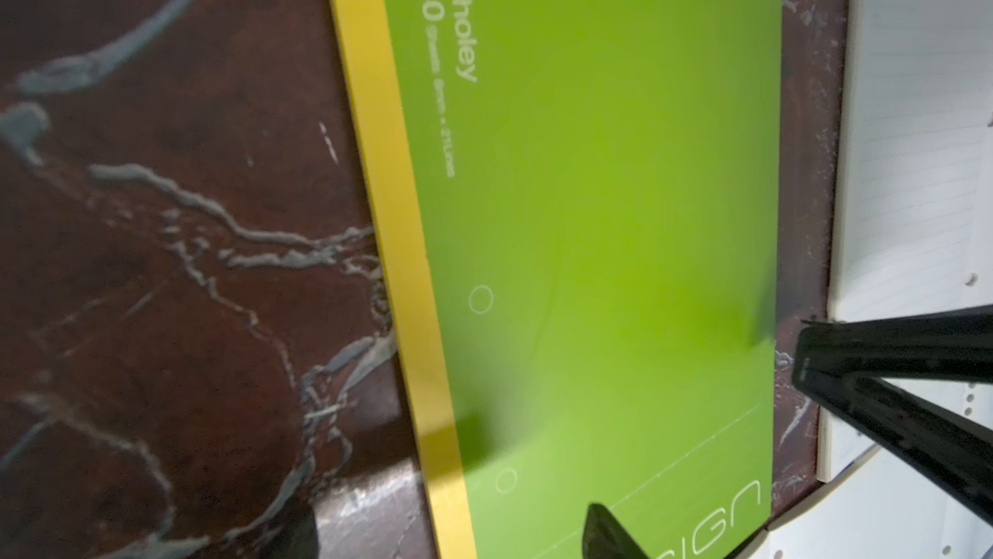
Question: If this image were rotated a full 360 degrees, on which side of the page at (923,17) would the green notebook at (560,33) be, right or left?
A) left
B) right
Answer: A) left

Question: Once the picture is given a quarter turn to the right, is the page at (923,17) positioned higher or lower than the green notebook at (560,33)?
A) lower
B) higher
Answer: A) lower

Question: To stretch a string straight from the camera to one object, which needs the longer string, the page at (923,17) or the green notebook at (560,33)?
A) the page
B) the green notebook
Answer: A) the page

